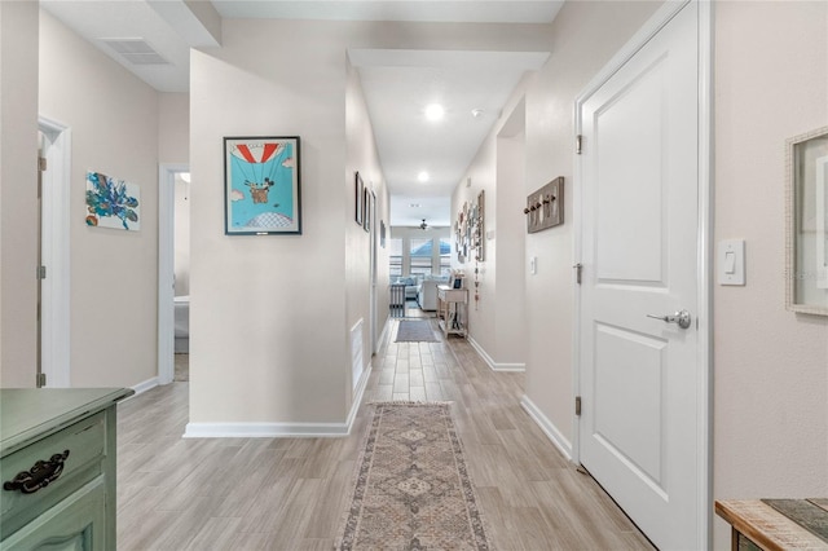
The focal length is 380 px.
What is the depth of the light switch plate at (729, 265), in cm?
112.7
